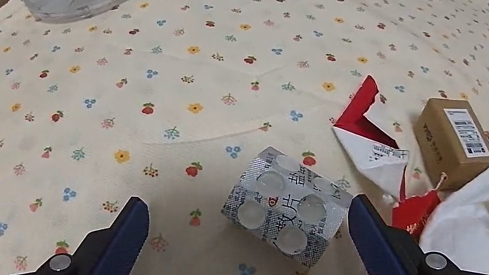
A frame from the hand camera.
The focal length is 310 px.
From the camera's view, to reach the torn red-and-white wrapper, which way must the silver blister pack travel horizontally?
right
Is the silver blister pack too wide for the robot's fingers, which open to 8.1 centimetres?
nope
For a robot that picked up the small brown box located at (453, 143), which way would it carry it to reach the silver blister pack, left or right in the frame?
left
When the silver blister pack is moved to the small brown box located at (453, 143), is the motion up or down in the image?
up
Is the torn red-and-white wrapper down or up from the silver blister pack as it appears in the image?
up
